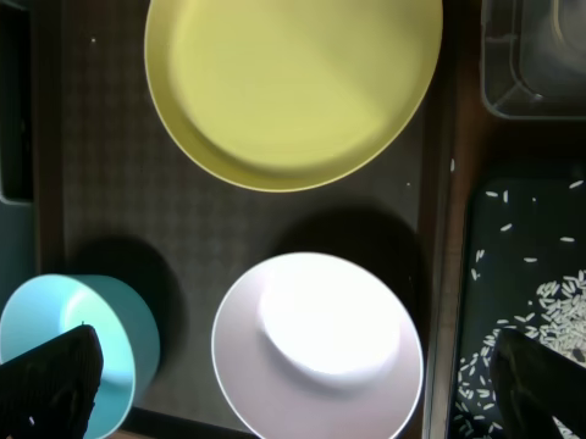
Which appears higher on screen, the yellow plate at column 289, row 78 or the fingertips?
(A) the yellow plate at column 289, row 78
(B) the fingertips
A
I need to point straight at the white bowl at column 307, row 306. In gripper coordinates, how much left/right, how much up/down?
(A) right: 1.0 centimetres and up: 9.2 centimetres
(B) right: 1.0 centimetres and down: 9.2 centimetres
B
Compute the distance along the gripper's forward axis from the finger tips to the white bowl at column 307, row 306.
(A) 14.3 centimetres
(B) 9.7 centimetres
A
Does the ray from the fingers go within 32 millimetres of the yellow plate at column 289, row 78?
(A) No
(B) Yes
A
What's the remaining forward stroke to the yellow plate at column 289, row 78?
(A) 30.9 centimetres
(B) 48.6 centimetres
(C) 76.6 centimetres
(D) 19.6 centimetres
D
